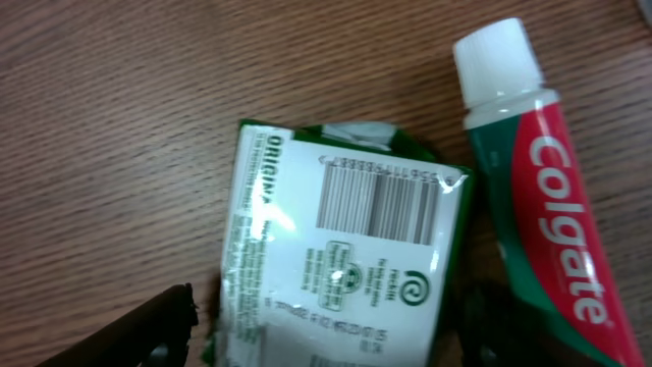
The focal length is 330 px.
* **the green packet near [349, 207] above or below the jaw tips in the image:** above
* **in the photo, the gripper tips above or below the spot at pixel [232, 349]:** above
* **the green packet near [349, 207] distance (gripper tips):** 0.036 metres
